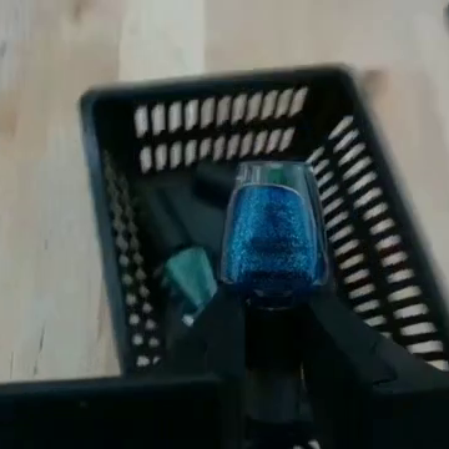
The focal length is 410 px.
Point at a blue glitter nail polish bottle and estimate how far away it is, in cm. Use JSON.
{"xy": [270, 235], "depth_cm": 8.7}
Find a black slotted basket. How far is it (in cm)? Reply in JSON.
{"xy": [115, 225], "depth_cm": 13.5}
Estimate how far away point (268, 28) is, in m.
0.24
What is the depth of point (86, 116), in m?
0.14
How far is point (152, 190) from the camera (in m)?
0.18
